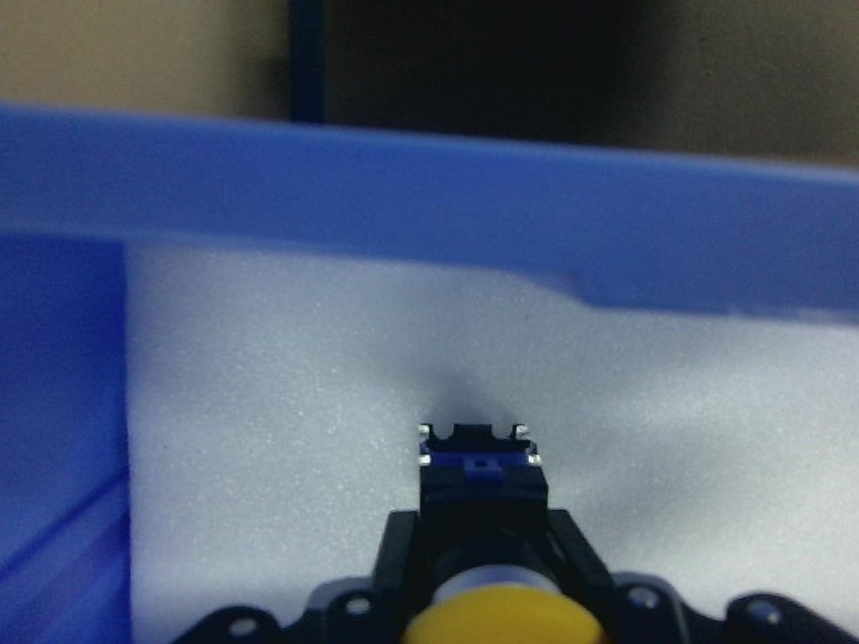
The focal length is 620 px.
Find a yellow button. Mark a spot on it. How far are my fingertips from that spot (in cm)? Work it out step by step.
Where the fingertips would meet: pixel (478, 546), depth ~ 16.0 cm
Yellow button: pixel (502, 620), depth ~ 10.4 cm
Ahead = object depth - fingertip depth = 10.4 - 16.0 = -5.6 cm
Right of the fingertips ~ 0.0 cm
Down from the fingertips ~ -0.8 cm
Straight-line distance = sqrt(ahead**2 + right**2 + down**2) = sqrt((-5.6)**2 + 0.0**2 + (-0.8)**2) = 5.7 cm
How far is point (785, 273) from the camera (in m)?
0.060
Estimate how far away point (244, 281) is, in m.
0.169
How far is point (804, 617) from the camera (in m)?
0.104
